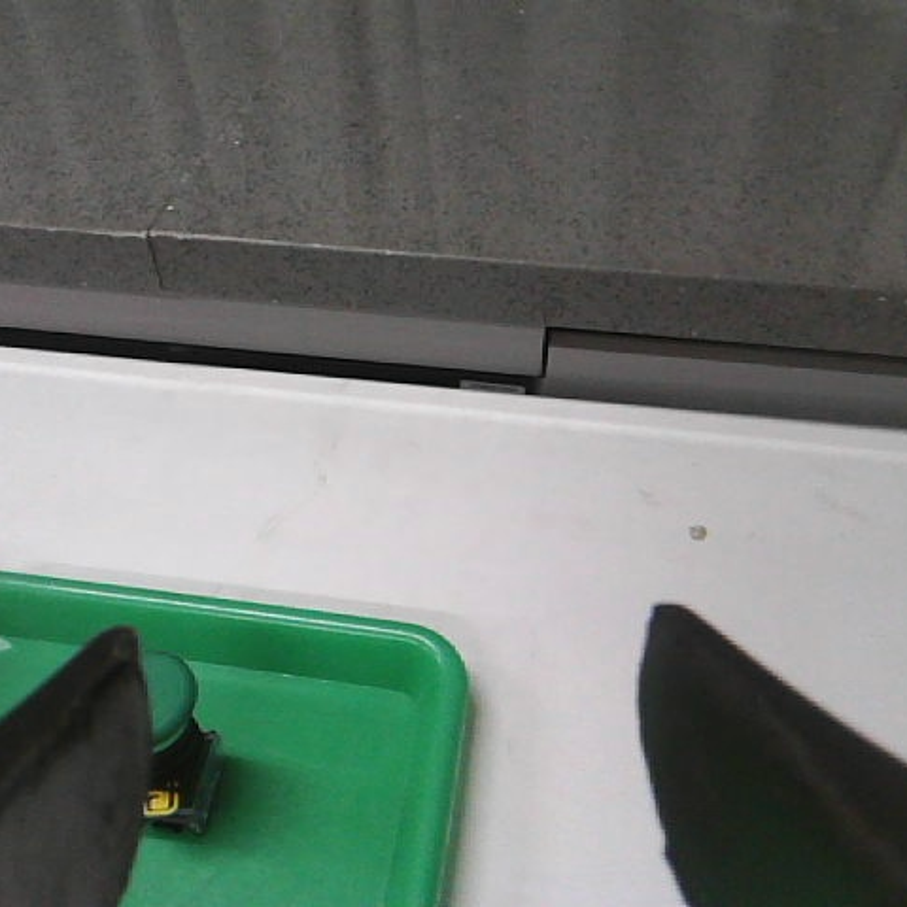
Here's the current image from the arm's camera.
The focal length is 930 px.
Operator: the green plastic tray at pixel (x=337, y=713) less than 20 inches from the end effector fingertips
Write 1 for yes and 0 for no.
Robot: 1
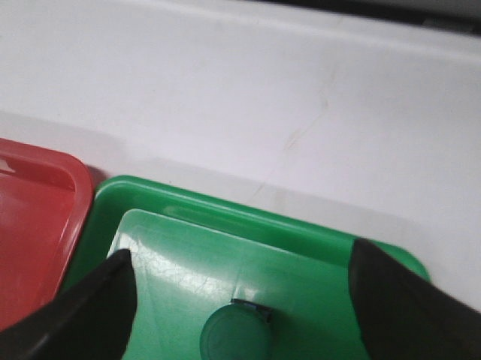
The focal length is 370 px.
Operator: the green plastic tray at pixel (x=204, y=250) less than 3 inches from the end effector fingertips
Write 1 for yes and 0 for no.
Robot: 0
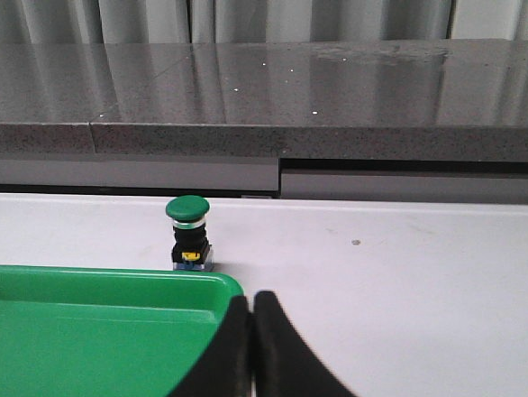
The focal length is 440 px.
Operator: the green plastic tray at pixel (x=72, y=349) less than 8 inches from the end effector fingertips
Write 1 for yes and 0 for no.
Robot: 0
